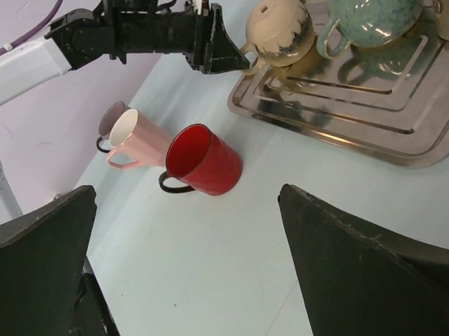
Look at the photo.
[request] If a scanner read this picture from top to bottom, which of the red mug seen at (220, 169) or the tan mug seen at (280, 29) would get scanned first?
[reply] the tan mug
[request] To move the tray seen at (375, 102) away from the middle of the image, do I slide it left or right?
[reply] right
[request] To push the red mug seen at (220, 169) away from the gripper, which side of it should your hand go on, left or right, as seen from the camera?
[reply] left
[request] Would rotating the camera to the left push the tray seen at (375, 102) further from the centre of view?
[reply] yes
